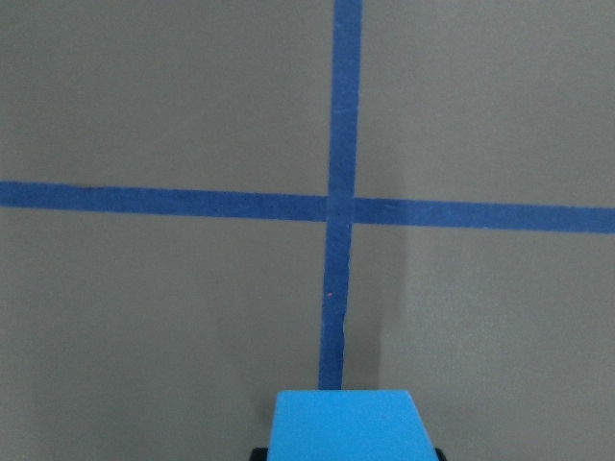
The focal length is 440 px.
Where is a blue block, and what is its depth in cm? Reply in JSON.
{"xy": [347, 423], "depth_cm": 13.9}
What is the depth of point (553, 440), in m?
0.187
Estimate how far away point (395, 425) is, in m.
0.138
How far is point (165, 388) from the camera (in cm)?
18.4
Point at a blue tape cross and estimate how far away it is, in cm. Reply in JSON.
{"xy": [341, 206], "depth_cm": 16.8}
